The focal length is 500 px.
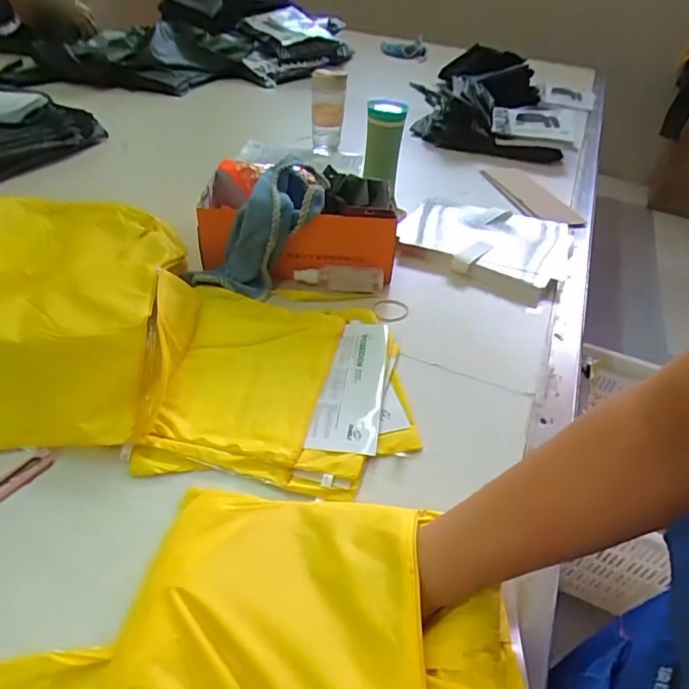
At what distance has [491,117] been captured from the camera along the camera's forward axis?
170.7cm

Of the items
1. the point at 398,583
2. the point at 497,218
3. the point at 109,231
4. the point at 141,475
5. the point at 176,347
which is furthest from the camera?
the point at 497,218

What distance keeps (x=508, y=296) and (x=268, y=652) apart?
0.679 m

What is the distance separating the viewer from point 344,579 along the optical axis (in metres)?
0.388

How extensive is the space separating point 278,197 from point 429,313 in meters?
0.288

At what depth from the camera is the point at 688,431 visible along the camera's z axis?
1.000 ft

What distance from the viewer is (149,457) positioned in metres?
0.530

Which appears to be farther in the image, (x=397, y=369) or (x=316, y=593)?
(x=397, y=369)

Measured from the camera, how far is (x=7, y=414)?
0.525m

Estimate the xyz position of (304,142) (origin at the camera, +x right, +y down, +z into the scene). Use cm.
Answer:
(-10.5, -53.4, 133.2)

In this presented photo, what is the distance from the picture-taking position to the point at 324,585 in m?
0.386

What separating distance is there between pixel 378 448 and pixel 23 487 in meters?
0.364

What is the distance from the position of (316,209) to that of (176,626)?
22.32 inches

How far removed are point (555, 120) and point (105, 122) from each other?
4.853 feet

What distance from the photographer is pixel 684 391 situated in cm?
31.2

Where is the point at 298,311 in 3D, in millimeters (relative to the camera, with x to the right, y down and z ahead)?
(-68, -48, 744)

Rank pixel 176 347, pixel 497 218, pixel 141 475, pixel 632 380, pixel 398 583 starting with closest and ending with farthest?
pixel 398 583 → pixel 141 475 → pixel 176 347 → pixel 497 218 → pixel 632 380

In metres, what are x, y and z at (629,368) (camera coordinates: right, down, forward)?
(0.852, 0.071, 1.509)

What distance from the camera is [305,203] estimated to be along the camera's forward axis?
740mm

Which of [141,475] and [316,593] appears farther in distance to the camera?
[141,475]

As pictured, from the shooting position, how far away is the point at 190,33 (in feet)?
5.035

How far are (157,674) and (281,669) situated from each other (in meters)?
0.080

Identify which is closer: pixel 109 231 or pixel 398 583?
pixel 398 583
